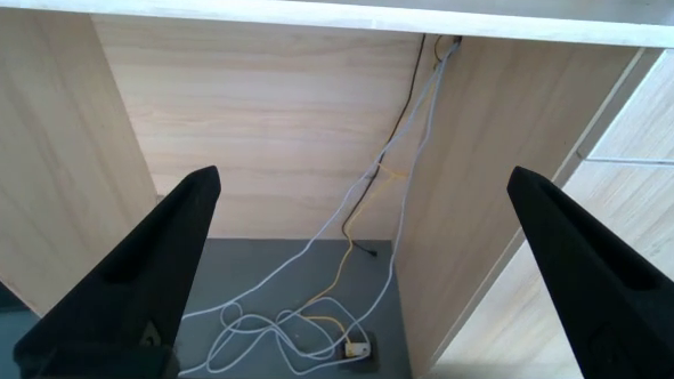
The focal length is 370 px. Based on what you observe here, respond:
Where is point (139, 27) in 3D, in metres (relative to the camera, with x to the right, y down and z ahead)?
(-0.403, -0.329, 0.797)

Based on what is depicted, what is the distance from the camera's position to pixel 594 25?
0.30 metres

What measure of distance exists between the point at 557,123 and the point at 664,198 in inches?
5.71

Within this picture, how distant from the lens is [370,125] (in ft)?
3.21

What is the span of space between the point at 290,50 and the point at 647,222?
698 millimetres

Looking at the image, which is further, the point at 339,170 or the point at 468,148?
the point at 339,170

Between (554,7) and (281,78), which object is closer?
(554,7)

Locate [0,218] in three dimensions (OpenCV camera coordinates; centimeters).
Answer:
(-47.1, 4.1, 54.6)

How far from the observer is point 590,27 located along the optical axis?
0.977ft

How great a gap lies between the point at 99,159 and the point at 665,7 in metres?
0.91

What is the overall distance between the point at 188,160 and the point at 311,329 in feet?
1.91

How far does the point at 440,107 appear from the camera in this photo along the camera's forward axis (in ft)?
2.82

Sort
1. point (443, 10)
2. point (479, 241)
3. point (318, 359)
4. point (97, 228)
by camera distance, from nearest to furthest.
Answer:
point (443, 10)
point (479, 241)
point (97, 228)
point (318, 359)

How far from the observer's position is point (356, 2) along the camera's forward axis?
0.927 ft

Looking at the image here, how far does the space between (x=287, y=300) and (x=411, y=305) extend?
14.20 inches

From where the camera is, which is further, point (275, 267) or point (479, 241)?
point (275, 267)

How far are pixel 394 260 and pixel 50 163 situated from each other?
0.93 m

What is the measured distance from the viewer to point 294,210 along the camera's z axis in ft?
3.92

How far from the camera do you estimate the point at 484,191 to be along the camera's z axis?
651 mm

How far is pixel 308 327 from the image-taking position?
43.18 inches

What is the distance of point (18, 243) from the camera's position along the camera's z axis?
1.897ft

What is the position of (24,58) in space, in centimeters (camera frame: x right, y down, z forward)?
(-47.7, -20.0, 59.9)

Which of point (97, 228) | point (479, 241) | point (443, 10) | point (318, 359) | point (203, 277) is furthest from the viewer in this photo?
point (203, 277)
